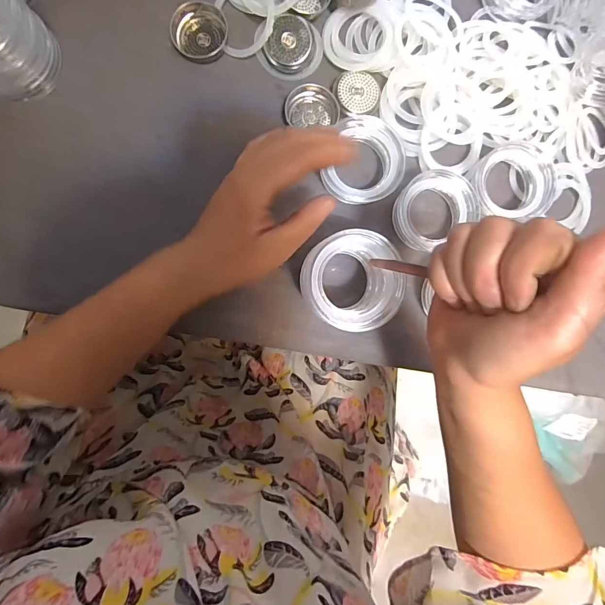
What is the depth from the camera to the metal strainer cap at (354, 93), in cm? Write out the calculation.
Edge pixels: (332, 91), (381, 91)
Physical size parallel to the image plane ≈ 4.2 cm
Size in pixels = 381 - 332 = 49 px
Focal length ≈ 380 px
Depth = focal length · physical size / size in pixels = 380 · 4.2 / 49 = 32.6 cm
